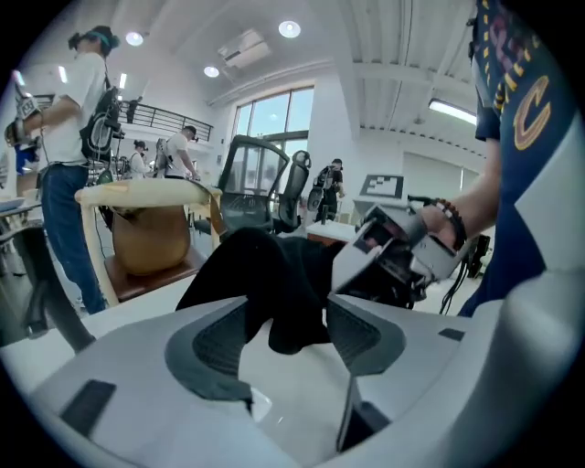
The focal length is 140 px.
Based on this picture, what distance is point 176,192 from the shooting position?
24.6 cm

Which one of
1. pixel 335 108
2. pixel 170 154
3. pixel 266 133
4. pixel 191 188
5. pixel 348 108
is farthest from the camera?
pixel 266 133

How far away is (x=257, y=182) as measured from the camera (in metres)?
0.872

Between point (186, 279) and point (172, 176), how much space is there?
6.298ft

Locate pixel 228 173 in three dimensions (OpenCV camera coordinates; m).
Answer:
(-0.329, -0.319, 0.679)

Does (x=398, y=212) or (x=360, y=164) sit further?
(x=360, y=164)

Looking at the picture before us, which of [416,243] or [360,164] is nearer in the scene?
[416,243]

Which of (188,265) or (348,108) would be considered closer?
(188,265)

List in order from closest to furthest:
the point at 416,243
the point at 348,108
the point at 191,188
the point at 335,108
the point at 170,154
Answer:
the point at 416,243, the point at 191,188, the point at 170,154, the point at 348,108, the point at 335,108

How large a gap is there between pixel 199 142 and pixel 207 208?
241.98 inches

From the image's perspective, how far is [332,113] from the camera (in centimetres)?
282.3

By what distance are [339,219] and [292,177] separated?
7.914 ft

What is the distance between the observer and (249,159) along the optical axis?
715 millimetres

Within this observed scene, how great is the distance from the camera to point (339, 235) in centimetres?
94.7

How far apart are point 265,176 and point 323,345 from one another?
934mm

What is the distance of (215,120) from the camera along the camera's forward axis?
4378 mm

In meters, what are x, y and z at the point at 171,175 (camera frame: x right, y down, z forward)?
(-1.529, -0.738, 1.385)

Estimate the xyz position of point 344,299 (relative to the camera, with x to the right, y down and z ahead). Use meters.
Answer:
(0.031, 0.039, 0.072)

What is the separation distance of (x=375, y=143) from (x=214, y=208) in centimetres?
378.2

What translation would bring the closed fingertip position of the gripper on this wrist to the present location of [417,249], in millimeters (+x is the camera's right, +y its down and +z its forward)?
(125, -36, 3)

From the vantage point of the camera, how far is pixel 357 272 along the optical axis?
0.116 metres

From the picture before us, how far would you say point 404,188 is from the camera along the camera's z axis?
13.1 centimetres

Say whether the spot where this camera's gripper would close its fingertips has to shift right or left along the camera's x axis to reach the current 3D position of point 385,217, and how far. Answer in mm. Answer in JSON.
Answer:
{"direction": "right", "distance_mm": 95}

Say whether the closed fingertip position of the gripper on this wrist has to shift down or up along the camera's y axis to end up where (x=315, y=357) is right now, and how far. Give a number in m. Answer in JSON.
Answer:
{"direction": "down", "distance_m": 0.123}

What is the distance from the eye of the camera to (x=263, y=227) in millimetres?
1003

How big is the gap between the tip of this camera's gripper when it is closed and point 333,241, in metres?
0.880

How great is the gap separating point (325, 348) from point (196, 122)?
22.228 feet
